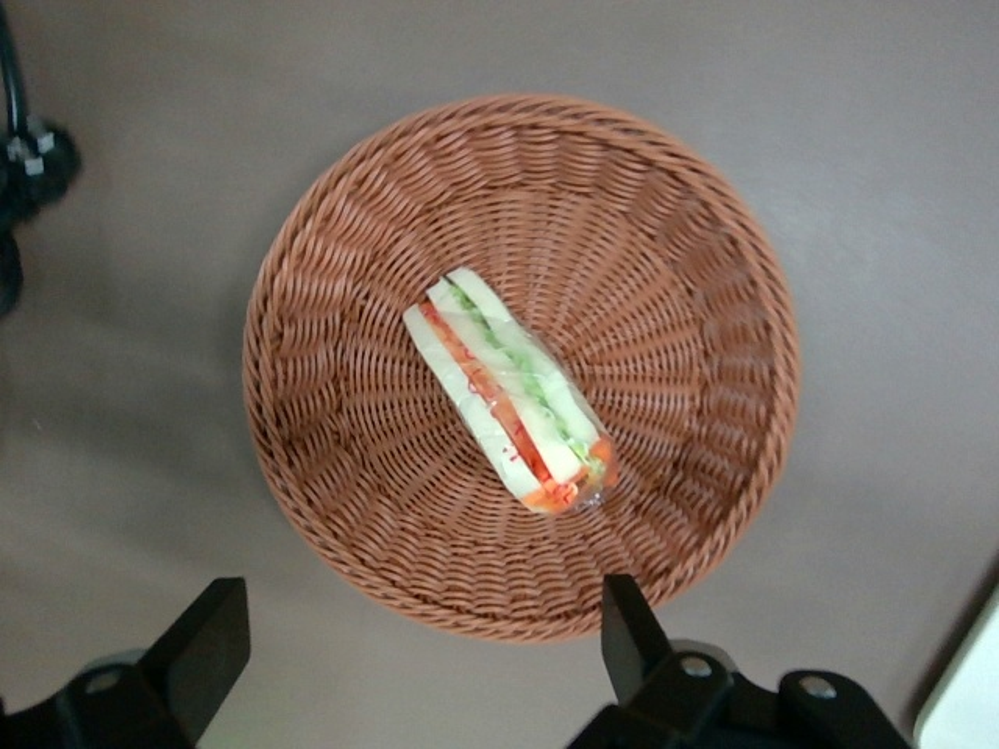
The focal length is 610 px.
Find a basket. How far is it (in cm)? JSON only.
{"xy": [342, 468], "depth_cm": 36.3}
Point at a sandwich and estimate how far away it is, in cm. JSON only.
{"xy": [514, 403], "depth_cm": 26.7}
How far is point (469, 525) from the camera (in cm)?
37.7
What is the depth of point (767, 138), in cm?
34.0
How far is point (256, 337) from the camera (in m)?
0.32
